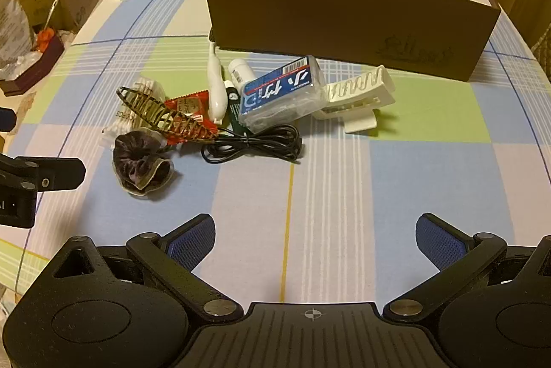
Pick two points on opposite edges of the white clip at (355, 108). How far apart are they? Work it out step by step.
True size ≈ 5.3 cm
Edges: (346, 79), (363, 130)
Size in the image = √((363 − 346)² + (130 − 79)²) = 54 px
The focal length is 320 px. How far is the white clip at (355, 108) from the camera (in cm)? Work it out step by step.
Depth = focal length × true size / size in the image = 320 × 5.3 / 54 = 31.4 cm
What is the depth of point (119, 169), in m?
0.25
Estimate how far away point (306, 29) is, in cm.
35.6
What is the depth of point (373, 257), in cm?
24.9
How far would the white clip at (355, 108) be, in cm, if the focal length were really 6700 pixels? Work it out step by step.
Depth = focal length × true size / size in the image = 6700 × 5.3 / 54 = 657.6 cm
